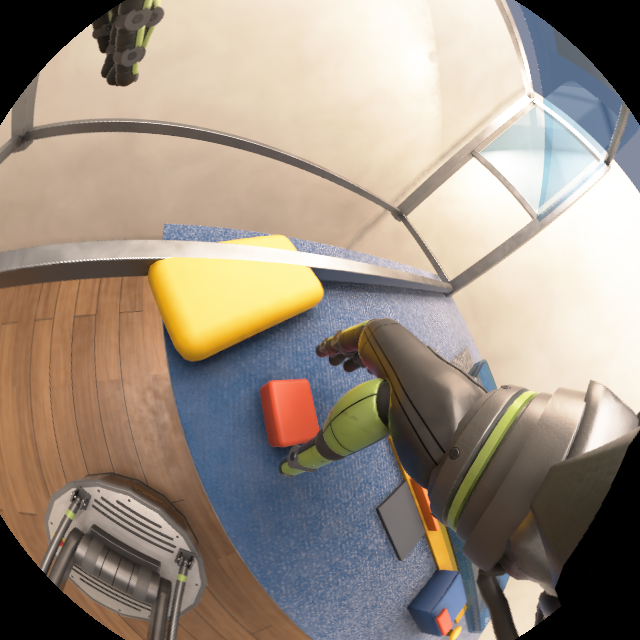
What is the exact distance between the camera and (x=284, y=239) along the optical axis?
0.318m

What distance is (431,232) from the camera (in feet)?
4.132

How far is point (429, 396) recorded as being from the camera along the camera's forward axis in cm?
7.1

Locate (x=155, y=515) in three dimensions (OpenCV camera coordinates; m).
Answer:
(-0.440, 0.523, 0.321)

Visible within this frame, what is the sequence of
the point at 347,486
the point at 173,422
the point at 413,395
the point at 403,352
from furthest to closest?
the point at 173,422 → the point at 347,486 → the point at 403,352 → the point at 413,395

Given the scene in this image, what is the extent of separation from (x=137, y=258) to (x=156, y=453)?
0.802m

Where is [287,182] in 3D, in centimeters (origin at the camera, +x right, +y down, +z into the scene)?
(-17.1, -72.2, 102.6)

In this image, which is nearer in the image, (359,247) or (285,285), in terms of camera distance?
(285,285)

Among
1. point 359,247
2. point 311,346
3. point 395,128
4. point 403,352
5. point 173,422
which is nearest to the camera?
point 403,352

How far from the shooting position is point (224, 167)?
31.53 inches

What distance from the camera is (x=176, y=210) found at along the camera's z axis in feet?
2.891

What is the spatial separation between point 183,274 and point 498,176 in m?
1.119

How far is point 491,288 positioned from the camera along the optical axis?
3.326ft

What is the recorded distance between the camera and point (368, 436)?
0.301 feet

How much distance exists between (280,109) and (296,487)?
3.755 ft

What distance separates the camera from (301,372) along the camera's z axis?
0.286 meters

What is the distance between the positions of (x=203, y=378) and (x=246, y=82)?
3.240 ft

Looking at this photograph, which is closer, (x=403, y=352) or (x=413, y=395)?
(x=413, y=395)

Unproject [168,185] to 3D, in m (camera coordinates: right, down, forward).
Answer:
(-0.691, -0.614, 0.737)

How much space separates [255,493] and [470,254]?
56.45 inches

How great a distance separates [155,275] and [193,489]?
844 mm

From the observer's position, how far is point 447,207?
114.6 cm
